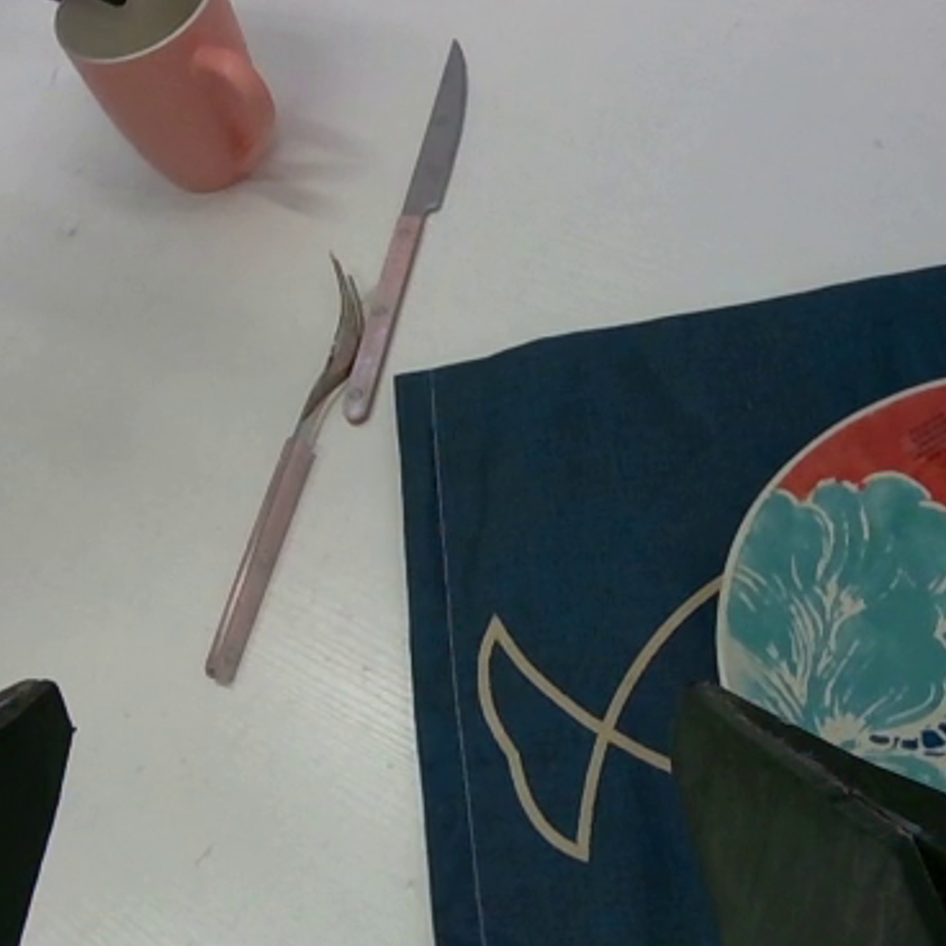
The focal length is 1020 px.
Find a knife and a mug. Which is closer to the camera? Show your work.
Knife: at (430, 178), depth ≈ 51.4 cm
Mug: at (160, 60), depth ≈ 45.8 cm
Comparison: 45.8 < 51.4
Closer: mug
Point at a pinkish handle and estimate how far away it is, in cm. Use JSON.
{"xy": [224, 73], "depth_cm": 47.4}
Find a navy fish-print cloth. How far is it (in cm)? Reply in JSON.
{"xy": [584, 471], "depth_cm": 42.8}
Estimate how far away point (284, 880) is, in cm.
40.0
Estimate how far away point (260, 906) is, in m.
0.399
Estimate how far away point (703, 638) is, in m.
0.390
